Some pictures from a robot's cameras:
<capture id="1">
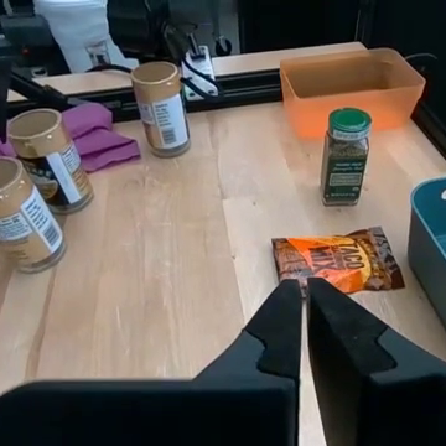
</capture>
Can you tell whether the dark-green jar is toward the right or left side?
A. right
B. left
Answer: A
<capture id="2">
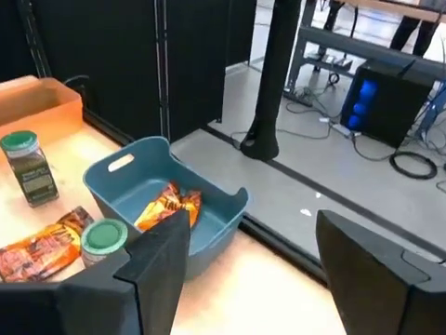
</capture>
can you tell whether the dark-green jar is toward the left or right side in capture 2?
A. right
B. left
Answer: B
